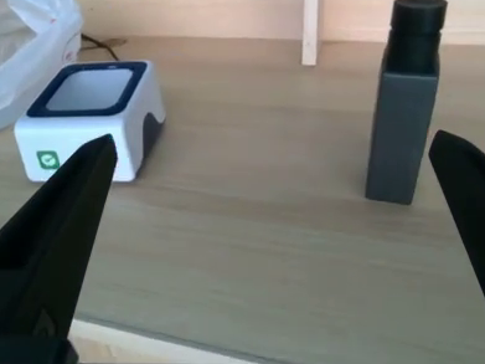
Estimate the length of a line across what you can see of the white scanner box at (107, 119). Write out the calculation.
Real size ~ 12.6 cm
Opposite edges: (19, 119), (164, 119)
Size in pixels = 164 - 19 = 145 px
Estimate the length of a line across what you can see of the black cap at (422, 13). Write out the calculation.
Real size ~ 2.9 cm
Opposite edges: (392, 13), (444, 13)
Size in pixels = 444 - 392 = 52 px
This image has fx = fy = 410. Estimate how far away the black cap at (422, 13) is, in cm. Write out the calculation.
Distance = focal length * real size / size in pixels = 410 * 2.9 / 52 = 22.9 cm
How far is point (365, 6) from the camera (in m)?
0.554
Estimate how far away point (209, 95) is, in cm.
47.7
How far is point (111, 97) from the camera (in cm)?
34.8
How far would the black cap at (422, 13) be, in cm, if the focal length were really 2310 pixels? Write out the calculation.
Distance = focal length * real size / size in pixels = 2310 * 2.9 / 52 = 128.8 cm
